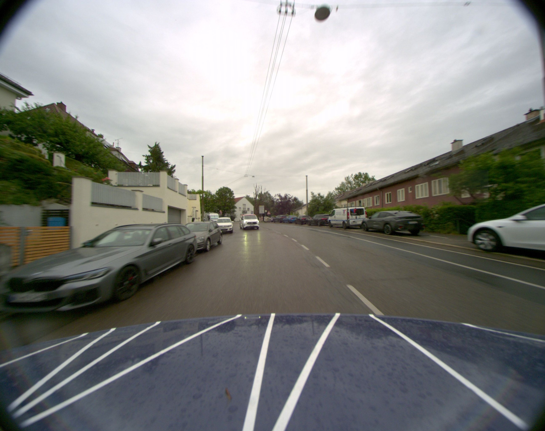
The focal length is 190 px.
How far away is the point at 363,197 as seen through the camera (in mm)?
31895

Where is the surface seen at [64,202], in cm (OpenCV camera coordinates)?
(-796, -58, 729)

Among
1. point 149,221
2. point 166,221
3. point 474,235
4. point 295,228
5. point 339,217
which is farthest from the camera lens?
point 295,228

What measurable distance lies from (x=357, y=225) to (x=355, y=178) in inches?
1798

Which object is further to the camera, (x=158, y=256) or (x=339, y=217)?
(x=339, y=217)

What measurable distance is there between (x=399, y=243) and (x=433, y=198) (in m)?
13.5

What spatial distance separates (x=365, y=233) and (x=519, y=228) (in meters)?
8.26

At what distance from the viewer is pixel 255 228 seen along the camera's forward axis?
2633cm

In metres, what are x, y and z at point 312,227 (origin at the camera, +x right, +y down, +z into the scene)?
(4.45, 1.13, 21.88)

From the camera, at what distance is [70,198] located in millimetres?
7683

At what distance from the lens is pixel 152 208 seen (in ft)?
38.0

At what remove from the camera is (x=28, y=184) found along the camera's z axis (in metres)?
6.92

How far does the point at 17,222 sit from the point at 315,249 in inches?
420

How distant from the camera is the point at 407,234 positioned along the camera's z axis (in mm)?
11801

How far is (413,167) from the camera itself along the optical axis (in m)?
23.6

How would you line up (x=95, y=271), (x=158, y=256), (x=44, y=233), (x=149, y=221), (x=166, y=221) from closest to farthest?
1. (x=95, y=271)
2. (x=158, y=256)
3. (x=44, y=233)
4. (x=149, y=221)
5. (x=166, y=221)

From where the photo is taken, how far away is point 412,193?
21195 mm

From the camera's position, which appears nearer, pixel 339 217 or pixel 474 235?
pixel 474 235

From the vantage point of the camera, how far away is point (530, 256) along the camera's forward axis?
5681 millimetres

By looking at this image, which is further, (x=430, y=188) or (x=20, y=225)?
(x=430, y=188)

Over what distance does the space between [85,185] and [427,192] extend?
25453 millimetres

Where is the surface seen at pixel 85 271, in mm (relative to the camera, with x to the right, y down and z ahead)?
(-3403, 970, 3456)

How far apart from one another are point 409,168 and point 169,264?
31.4 m
